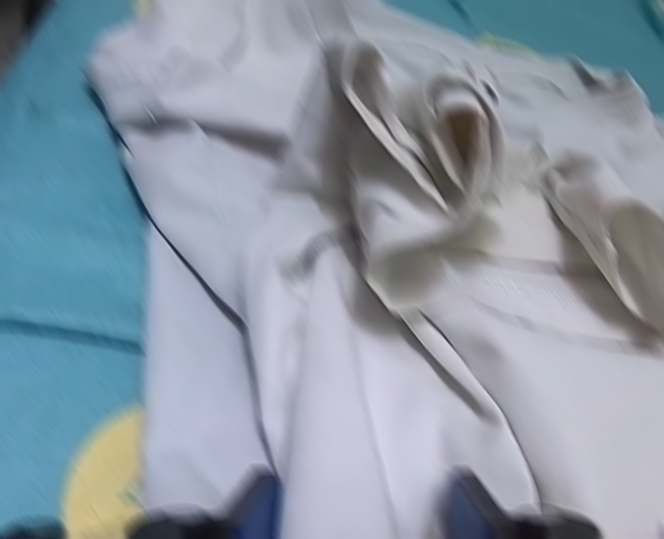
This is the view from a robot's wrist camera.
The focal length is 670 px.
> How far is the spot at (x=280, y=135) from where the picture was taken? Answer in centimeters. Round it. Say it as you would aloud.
twenty-five centimetres
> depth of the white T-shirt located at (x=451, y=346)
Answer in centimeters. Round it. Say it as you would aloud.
nineteen centimetres
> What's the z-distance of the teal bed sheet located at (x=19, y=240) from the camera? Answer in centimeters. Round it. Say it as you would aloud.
twenty-three centimetres
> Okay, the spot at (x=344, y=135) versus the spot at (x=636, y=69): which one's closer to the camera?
the spot at (x=344, y=135)
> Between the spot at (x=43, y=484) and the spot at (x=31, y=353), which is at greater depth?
the spot at (x=31, y=353)
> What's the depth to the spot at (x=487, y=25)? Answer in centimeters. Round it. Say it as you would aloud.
forty-four centimetres
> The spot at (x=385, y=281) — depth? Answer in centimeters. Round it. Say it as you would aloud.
eighteen centimetres
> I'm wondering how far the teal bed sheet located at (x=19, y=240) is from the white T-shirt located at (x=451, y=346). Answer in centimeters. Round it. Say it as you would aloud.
sixteen centimetres
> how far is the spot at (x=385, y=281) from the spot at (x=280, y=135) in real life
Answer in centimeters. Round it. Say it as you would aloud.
nine centimetres
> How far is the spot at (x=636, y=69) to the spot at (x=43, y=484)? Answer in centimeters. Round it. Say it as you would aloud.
fifty centimetres
